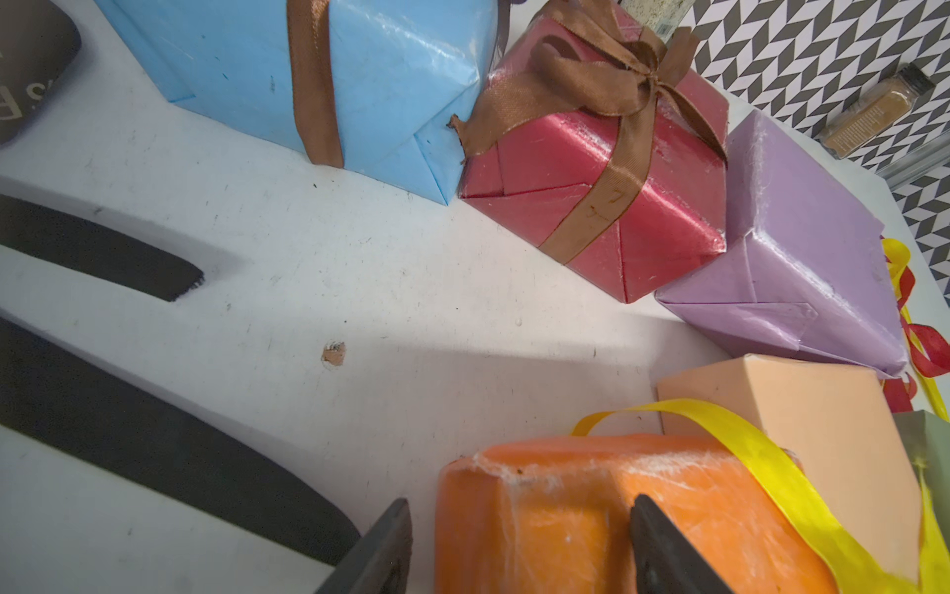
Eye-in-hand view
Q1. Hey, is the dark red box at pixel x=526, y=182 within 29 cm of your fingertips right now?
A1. Yep.

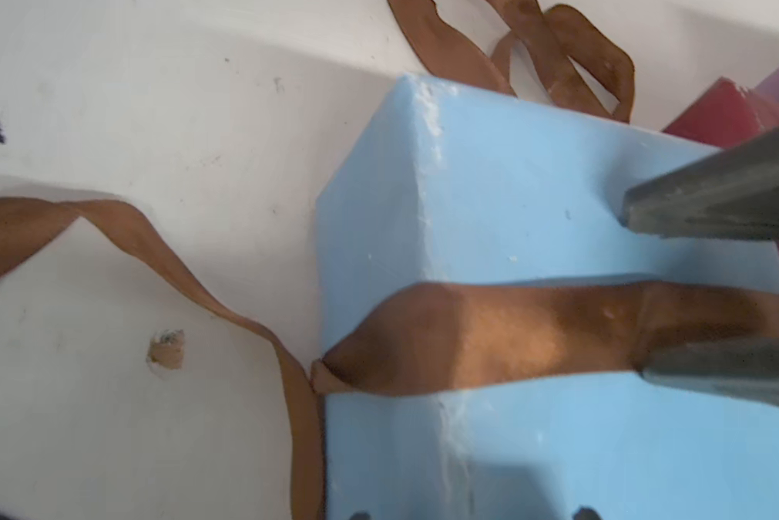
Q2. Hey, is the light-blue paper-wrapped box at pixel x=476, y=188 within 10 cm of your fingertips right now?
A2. Yep.

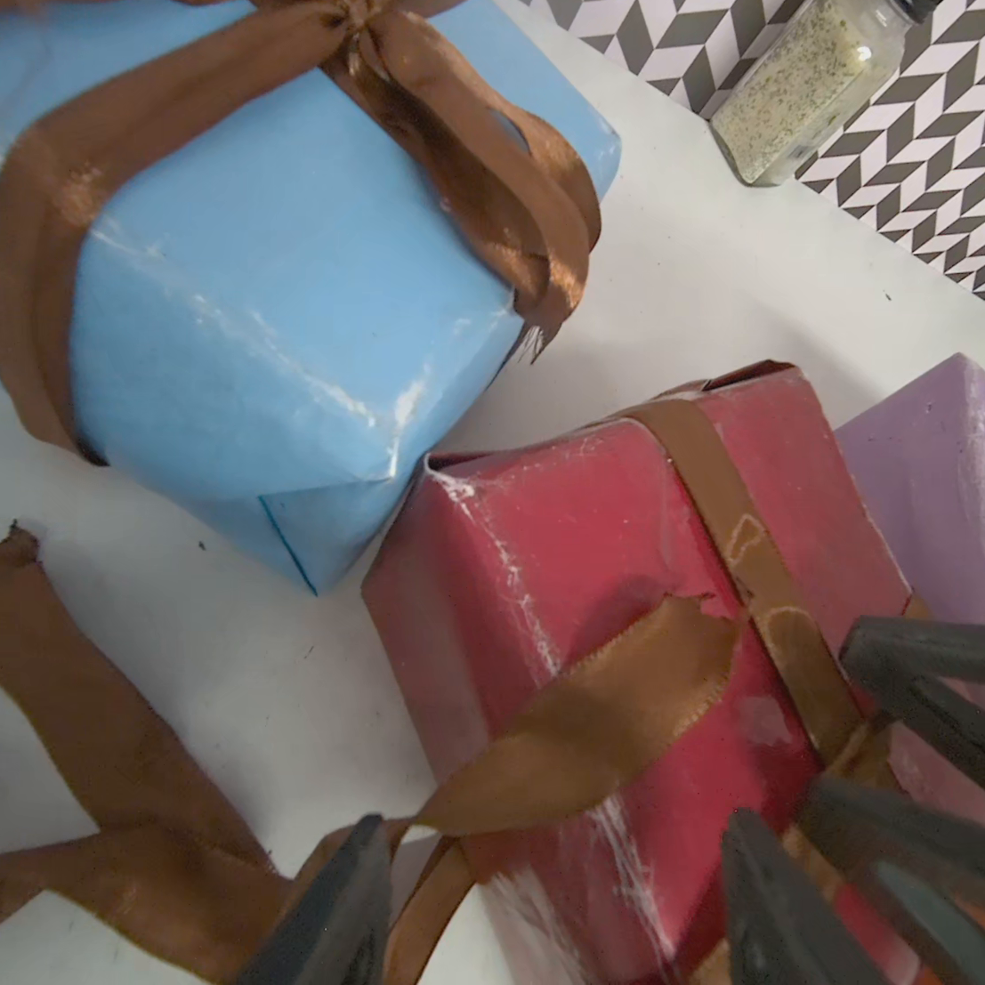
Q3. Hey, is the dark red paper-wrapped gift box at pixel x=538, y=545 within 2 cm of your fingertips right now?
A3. Nope.

